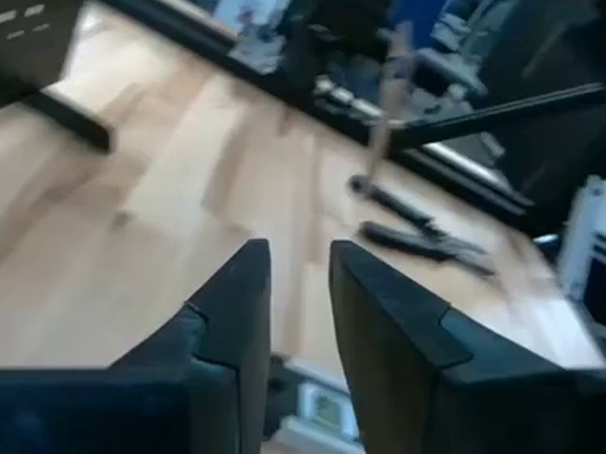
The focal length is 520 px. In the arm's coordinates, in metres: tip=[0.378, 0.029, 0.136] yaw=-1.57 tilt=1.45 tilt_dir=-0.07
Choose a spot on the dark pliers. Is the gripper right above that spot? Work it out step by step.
Dark pliers: pixel (430, 244)
Going straight down, the gripper lands: below the image
Error right in the image ≈ 0.236 m
Error up in the image ≈ 0.306 m
Image right, in the arm's axes = (cos(yaw), sin(yaw)) = (cos(-1.57), sin(-1.57)) = (0.001, -1.000)
Image up, in the arm's axes = (-sin(yaw), cos(yaw)) = (1.000, 0.001)
Move = error right · image right + error up · image up = 0.236 · (0.001, -1.000) + 0.306 · (1.000, 0.001) = (0.306, -0.236) m
Goal = tip + move = (0.378, 0.029) + (0.306, -0.236) = (0.684, -0.207) m
Distance to move = √(0.306² + (-0.236)²) = 0.386 m
Lined up (within 0.02 m)? 0.386 ≥ 0.02, so no
